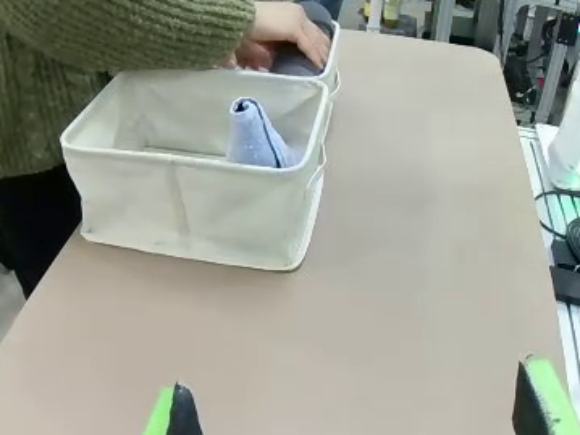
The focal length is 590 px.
### Has point 191,235 got more than 0.41 m of space between it and the camera?
yes

### distance camera the blue cone at 252,135
[m] Reply in plain English.
The distance between the lens and the blue cone at 252,135 is 0.586 m.

### Between point 191,235 and the blue cone at 252,135, how far is it in m? Reply in plain English.
A straight line from the blue cone at 252,135 to point 191,235 would be 0.144 m long.

### I'd like the distance from the camera to point 241,154. [m] Reply in plain English.
The depth of point 241,154 is 0.596 m.

### What's the 3D distance point 241,154 to point 193,130 in m? Reply in plain English.
The direct distance between point 241,154 and point 193,130 works out to 0.248 m.

